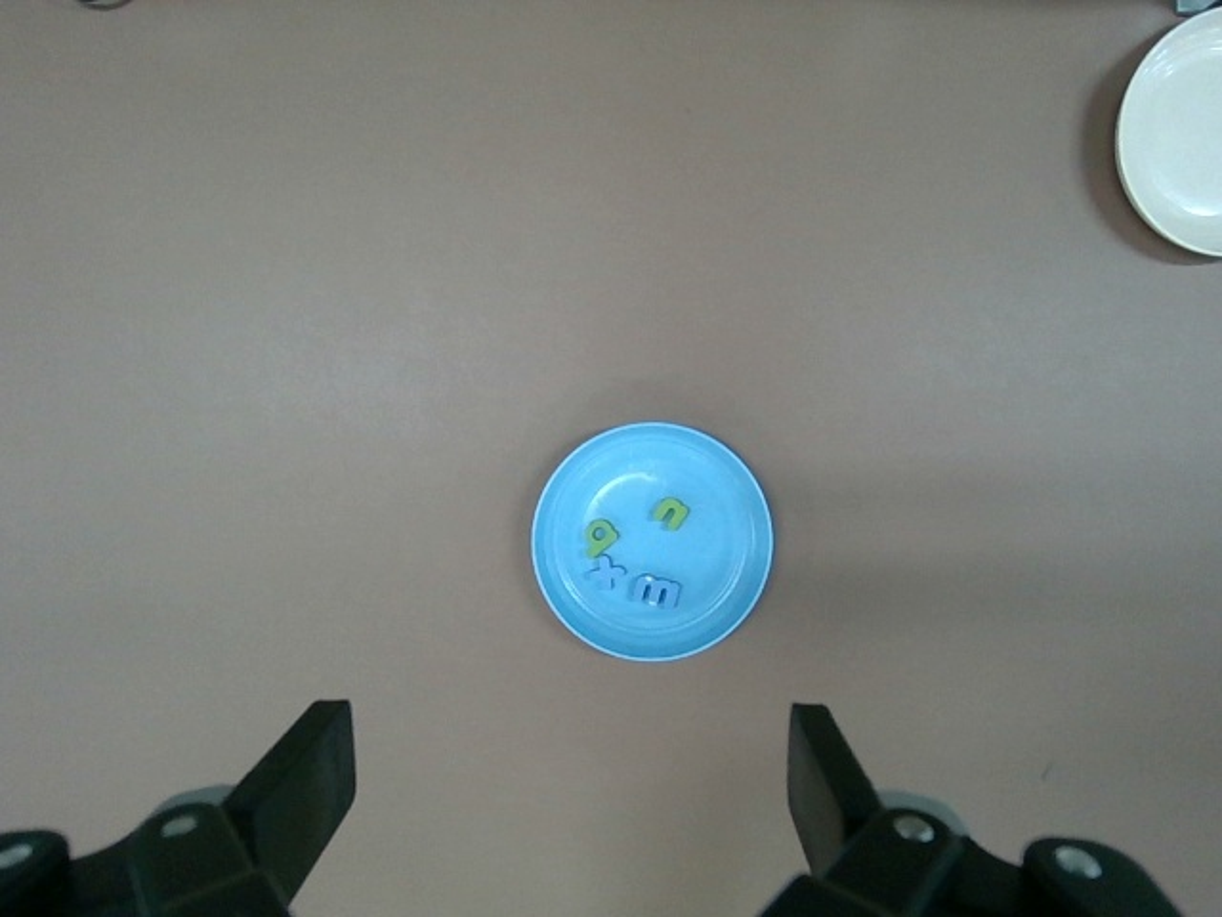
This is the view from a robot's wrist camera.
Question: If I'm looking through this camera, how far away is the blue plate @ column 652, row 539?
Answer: approx. 63.4 centimeters

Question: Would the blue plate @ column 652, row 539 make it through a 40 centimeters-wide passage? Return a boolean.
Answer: true

